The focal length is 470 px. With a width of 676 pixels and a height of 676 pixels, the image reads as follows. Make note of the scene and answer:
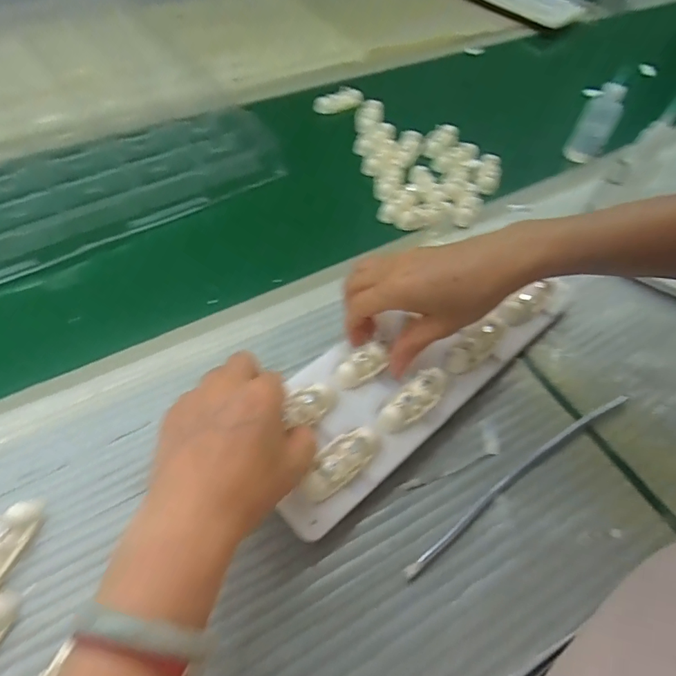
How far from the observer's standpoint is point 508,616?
11.35 inches

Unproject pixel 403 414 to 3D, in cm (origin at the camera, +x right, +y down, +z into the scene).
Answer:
(4.6, 5.4, 33.2)

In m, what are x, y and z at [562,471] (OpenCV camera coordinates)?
(0.166, 0.098, 0.347)

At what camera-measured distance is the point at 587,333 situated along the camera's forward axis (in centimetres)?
42.7

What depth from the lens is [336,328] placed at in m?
0.407

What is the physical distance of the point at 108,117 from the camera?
1.898 feet

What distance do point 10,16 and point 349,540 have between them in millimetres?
776

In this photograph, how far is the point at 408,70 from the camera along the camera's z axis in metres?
0.744

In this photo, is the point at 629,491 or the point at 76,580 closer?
the point at 76,580

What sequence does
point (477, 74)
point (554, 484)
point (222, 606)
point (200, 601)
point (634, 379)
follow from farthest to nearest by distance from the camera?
point (477, 74), point (634, 379), point (554, 484), point (222, 606), point (200, 601)

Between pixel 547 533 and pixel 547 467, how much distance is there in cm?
4.8

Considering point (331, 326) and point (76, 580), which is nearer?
point (76, 580)

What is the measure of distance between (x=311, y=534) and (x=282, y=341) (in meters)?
0.164

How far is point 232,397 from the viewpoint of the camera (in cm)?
25.3

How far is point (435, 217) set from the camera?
503 mm

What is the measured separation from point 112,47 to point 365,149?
37.4 centimetres

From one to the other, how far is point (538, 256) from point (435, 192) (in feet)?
0.830

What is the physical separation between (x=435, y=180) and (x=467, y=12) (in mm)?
630

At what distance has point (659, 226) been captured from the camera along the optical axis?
0.984 ft

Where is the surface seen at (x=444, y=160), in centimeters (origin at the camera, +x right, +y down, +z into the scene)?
(12.8, -21.3, 56.4)

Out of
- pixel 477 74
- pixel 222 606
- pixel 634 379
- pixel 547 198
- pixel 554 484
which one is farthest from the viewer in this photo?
pixel 477 74

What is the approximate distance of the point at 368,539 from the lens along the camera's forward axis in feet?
1.014

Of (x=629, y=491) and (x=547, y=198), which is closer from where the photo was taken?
(x=629, y=491)
